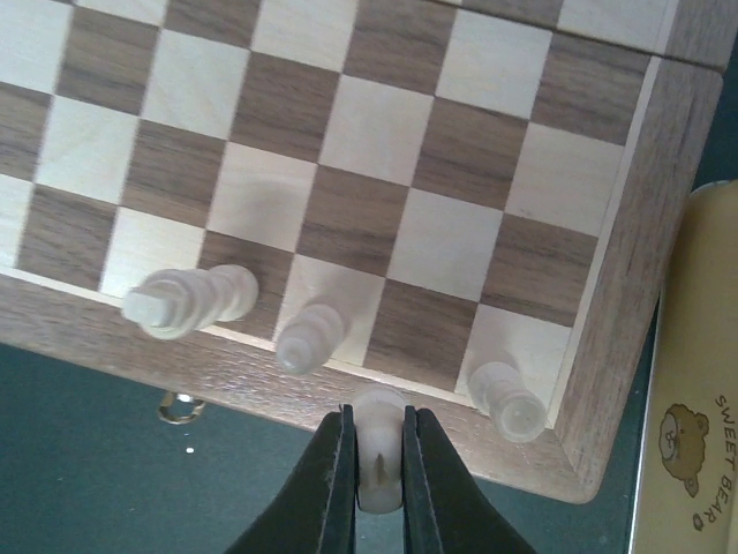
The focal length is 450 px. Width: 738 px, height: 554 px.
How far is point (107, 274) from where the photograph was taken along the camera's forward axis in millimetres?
149

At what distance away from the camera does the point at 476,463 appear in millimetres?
145

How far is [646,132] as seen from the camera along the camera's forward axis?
5.46 inches

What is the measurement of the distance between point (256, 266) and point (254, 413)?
4.9cm

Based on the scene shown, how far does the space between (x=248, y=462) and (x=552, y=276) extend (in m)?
0.130

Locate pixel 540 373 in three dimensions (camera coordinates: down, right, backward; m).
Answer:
(0.030, 0.056, -0.143)

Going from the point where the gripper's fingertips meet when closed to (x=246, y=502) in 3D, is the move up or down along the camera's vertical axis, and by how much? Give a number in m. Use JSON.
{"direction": "down", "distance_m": 0.054}

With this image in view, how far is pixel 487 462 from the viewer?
145 mm

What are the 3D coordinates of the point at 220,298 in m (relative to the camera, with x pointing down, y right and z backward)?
(0.005, -0.037, -0.118)

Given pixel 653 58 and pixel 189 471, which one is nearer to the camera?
pixel 653 58

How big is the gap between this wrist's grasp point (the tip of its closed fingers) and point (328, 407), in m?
0.054

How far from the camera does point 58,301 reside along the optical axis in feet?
0.494

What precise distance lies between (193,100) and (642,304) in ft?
0.516

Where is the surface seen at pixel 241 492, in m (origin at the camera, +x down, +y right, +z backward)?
(0.083, -0.048, -0.174)

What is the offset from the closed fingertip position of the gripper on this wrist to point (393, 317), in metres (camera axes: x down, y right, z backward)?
(-0.021, 0.007, -0.049)

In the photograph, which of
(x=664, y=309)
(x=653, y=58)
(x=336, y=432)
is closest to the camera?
(x=336, y=432)

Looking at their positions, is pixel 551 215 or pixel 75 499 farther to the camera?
pixel 75 499

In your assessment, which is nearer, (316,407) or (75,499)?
(316,407)

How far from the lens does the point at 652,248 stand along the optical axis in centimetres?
14.0

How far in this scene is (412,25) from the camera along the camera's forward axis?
14.1 cm

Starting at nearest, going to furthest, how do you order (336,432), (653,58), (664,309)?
(336,432)
(653,58)
(664,309)

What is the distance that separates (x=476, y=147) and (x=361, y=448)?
0.100 meters

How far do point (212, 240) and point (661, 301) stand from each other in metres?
0.159

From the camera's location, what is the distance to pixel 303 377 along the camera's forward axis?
14.7 cm

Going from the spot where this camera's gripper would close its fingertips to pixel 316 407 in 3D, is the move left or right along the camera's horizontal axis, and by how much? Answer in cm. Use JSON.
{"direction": "left", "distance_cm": 1.8}

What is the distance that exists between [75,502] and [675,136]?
9.95 inches

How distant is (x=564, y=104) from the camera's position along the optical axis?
0.458ft
